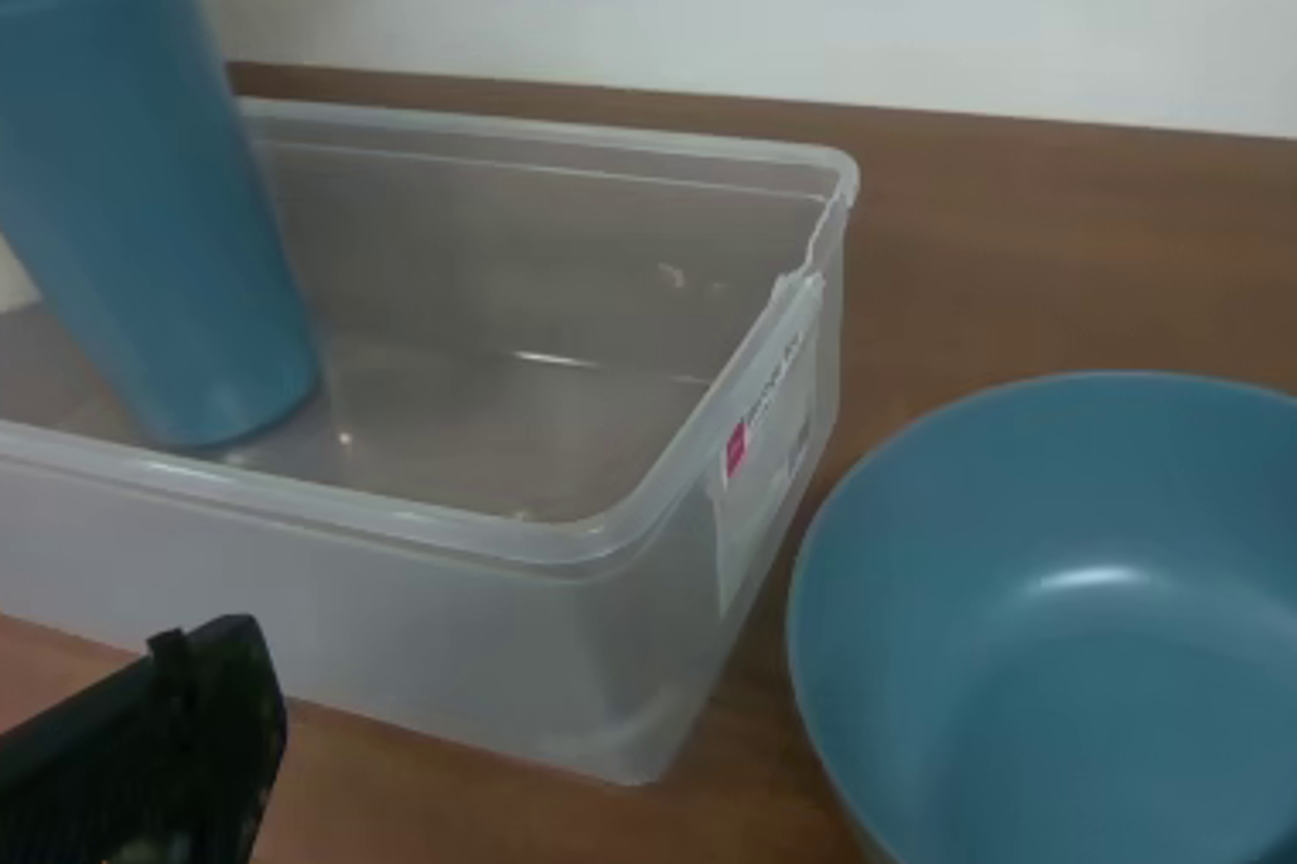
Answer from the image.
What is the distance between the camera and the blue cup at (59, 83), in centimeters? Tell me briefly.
In this image, the depth of the blue cup at (59, 83) is roughly 32.1cm.
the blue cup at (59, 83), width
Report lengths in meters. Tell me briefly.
Side to side, the width of the blue cup at (59, 83) is about 0.085m.
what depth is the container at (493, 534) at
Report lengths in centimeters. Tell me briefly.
The camera is separated from the container at (493, 534) by 22.5cm.
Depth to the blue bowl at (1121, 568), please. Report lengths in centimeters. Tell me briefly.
From the lens, the blue bowl at (1121, 568) is about 31.2cm away.
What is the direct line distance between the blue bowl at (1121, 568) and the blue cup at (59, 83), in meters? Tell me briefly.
Straight-line distance, the blue bowl at (1121, 568) to the blue cup at (59, 83): 0.337m.
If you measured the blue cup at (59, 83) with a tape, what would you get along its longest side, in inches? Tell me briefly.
The longest side of the blue cup at (59, 83) is approximately 6.5in.
